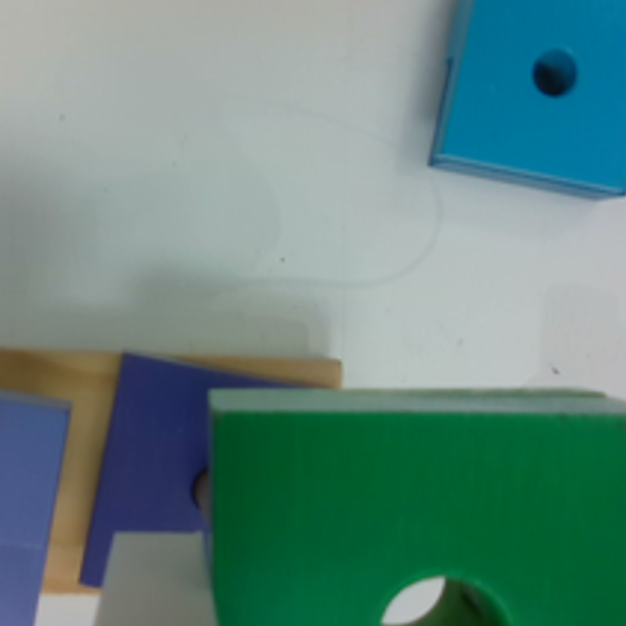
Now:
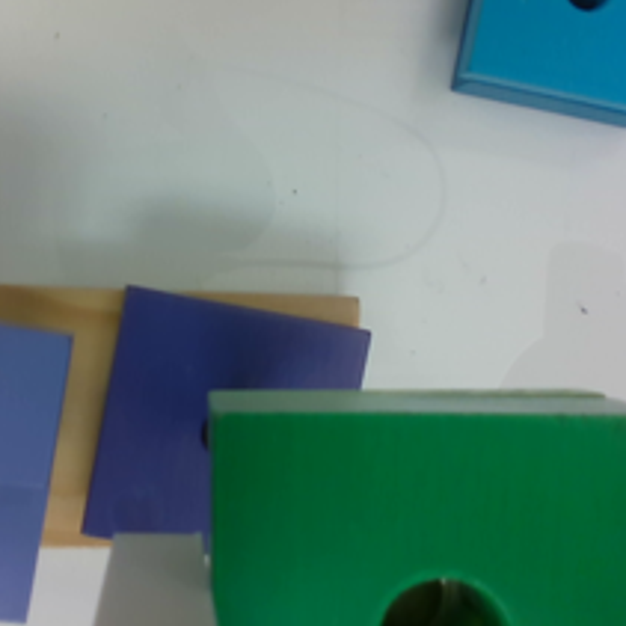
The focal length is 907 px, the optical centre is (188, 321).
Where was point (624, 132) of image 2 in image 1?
[594, 204]
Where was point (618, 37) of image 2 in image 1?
[584, 120]
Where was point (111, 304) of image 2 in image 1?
[109, 367]
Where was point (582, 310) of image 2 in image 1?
[554, 371]
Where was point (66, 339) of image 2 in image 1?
[64, 412]
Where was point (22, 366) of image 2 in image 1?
[23, 437]
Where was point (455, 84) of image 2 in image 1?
[432, 162]
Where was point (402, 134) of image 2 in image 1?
[382, 207]
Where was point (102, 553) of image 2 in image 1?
[99, 599]
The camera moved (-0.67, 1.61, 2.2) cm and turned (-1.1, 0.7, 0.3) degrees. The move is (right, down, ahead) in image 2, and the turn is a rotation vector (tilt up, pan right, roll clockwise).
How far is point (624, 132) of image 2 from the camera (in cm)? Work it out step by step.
In image 1: (594, 204)
Lens distortion: small
Corrected for the turn = (594, 204) rotated by (1.1, -0.7, -0.3) degrees = (581, 185)
Disparity in y = 185 - 132 = 53 px
Pixels from centre = 185 - 321 = -136 px
Depth = (focal length × move down - pixels from centre × move ahead) / disparity = (907 × 1.61 - (-136) × 2.2) / 53 = (1460.27 - (-299.2)) / 53 = 1759.47 / 53 = 33.2 cm
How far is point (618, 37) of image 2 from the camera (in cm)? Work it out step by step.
In image 1: (584, 120)
Lens distortion: small
Corrected for the turn = (584, 120) rotated by (1.1, -0.7, -0.3) degrees = (572, 101)
Disparity in y = 101 - 37 = 64 px
Pixels from centre = 101 - 321 = -220 px
Depth = (focal length × move down - pixels from centre × move ahead) / disparity = (907 × 1.61 - (-220) × 2.2) / 64 = (1460.27 - (-484)) / 64 = 1944.27 / 64 = 30.4 cm
